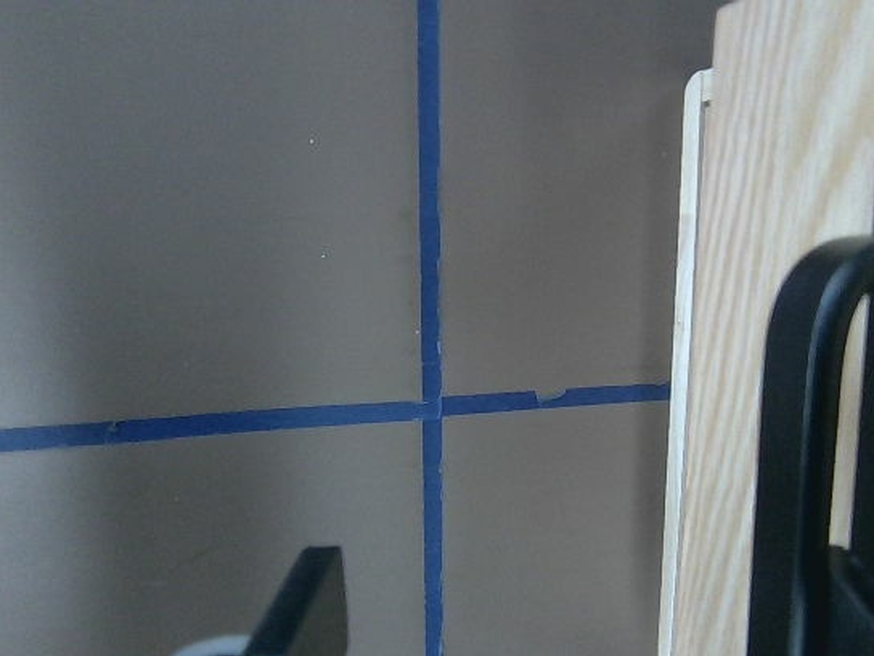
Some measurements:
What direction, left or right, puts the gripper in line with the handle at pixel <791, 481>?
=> right
